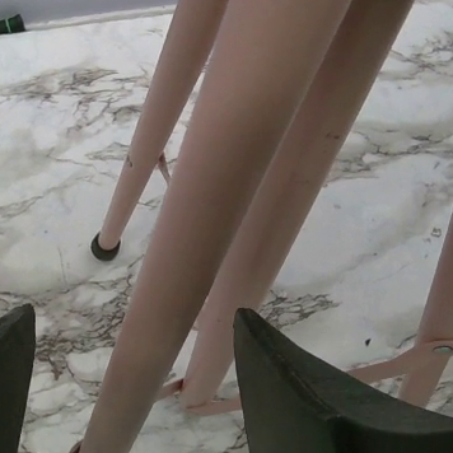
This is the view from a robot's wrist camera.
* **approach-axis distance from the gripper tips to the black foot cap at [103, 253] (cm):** 14.7
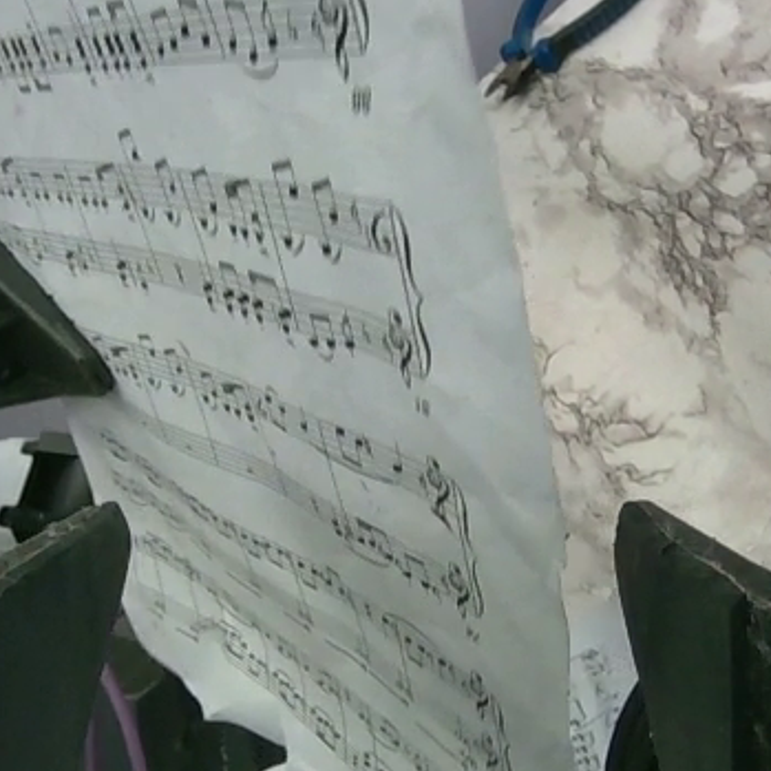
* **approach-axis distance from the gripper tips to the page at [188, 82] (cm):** 3.8
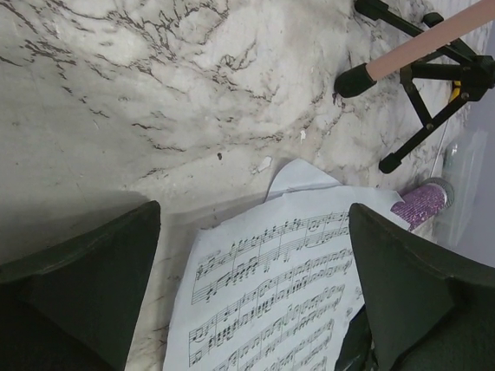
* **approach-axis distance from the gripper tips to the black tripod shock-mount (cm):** 15.2
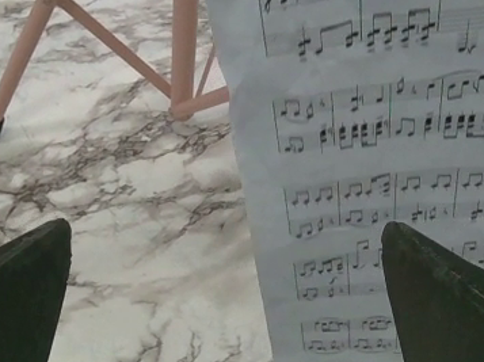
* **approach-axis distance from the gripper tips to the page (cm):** 5.3
